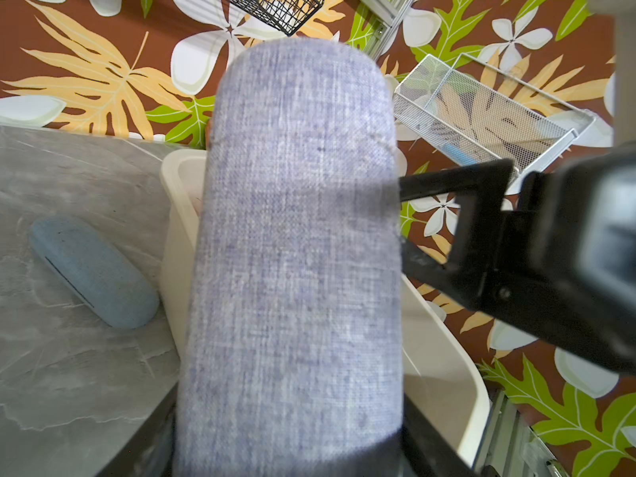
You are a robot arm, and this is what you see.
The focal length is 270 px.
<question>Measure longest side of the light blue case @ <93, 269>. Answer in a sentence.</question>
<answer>I make the light blue case @ <93, 269> about 16 cm.</answer>
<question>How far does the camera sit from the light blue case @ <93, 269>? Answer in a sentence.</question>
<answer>I'd say 29 cm.</answer>
